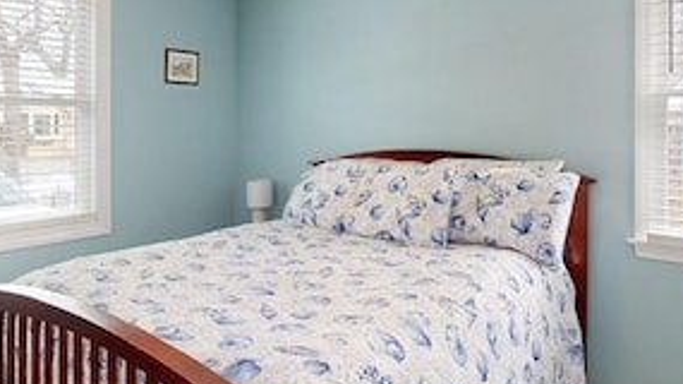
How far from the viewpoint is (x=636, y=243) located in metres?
2.83

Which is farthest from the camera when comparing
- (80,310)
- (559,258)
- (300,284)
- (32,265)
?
(32,265)

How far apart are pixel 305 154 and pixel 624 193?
6.21ft

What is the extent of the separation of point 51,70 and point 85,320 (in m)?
2.03

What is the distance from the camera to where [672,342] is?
9.19 feet

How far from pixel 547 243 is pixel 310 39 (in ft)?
6.55

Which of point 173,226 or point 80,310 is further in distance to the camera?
point 173,226

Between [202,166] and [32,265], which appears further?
[202,166]

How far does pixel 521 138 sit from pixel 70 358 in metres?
2.24

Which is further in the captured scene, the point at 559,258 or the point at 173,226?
the point at 173,226

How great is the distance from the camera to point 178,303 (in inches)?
75.5

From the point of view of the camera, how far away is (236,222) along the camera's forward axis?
172 inches

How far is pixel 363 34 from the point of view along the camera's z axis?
3.61 meters

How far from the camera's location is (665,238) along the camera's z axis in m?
2.76

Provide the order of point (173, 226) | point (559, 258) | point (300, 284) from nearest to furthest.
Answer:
point (300, 284), point (559, 258), point (173, 226)

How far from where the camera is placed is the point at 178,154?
3.91 meters

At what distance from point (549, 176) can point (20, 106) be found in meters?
2.63

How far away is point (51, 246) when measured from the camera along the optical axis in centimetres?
325

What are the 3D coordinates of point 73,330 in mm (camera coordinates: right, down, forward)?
(-753, 375, 1707)

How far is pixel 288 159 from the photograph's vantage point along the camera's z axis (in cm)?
407

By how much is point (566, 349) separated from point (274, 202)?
205cm

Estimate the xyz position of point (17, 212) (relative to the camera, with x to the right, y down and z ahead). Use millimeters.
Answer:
(-1708, 99, 3124)

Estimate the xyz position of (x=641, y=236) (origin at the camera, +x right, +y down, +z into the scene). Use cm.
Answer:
(129, 17, 282)
